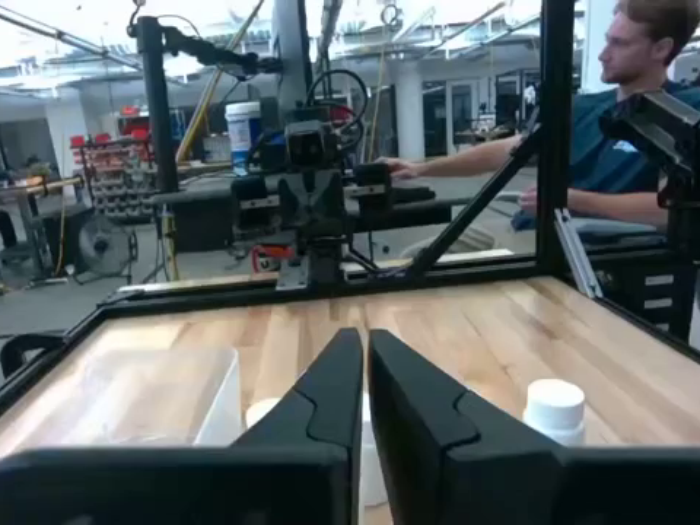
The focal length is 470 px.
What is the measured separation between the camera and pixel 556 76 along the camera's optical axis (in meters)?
0.61

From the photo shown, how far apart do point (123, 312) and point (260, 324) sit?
0.20 meters

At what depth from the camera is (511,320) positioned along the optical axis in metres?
0.54

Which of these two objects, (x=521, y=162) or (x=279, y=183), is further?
(x=521, y=162)

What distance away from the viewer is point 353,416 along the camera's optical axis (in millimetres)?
66

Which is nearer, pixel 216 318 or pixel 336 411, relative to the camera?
pixel 336 411

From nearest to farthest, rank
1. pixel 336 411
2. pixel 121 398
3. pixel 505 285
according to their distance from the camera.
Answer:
pixel 336 411
pixel 121 398
pixel 505 285

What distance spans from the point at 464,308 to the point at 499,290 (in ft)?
0.23

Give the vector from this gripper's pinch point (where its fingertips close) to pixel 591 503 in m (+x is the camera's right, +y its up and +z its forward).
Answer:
(0.015, 0.001, -0.073)

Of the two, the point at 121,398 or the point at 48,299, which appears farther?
the point at 48,299

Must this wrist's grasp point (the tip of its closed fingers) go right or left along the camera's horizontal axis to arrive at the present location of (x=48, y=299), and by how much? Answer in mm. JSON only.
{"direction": "left", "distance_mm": 1749}

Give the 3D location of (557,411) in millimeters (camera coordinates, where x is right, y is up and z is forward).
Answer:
(131, -94, 304)

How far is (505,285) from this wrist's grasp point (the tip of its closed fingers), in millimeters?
567

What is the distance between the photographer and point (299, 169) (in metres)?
0.53

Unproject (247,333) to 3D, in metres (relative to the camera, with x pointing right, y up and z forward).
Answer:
(-0.120, -0.082, 0.545)

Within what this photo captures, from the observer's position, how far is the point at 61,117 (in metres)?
3.52

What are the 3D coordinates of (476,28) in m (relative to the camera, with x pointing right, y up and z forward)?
(0.933, 1.741, 3.566)

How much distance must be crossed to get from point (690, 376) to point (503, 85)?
3644mm

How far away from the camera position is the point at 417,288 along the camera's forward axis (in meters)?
0.65

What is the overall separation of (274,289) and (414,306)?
18.5 cm

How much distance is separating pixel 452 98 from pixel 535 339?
11.455 feet

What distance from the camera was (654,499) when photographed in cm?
3.7

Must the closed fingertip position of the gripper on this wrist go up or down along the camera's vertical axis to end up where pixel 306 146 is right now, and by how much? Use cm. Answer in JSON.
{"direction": "up", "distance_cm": 14.6}

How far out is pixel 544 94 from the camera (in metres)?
0.62

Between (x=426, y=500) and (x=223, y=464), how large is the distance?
41mm

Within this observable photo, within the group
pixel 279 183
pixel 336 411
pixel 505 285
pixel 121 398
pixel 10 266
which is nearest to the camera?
pixel 336 411

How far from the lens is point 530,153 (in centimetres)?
64.0
